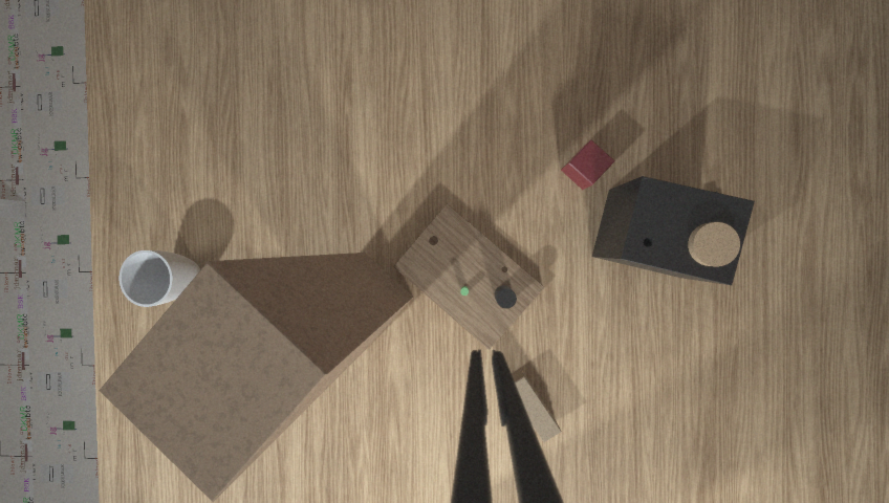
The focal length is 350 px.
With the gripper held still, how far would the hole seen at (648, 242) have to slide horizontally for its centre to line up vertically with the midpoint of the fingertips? about 0.167 m
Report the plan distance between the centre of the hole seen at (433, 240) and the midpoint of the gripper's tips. about 0.061 m
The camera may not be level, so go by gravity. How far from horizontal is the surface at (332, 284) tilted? about 90 deg
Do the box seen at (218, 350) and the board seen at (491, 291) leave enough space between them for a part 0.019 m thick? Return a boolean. false
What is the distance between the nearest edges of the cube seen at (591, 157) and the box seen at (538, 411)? about 0.223 m
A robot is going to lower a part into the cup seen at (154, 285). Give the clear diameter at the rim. about 0.058 m
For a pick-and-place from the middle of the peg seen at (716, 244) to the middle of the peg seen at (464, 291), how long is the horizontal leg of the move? about 0.235 m
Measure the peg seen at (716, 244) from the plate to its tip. about 0.008 m
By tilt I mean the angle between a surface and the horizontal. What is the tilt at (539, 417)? about 0 deg
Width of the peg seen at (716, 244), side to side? about 0.040 m
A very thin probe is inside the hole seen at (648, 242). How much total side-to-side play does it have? about 0.009 m
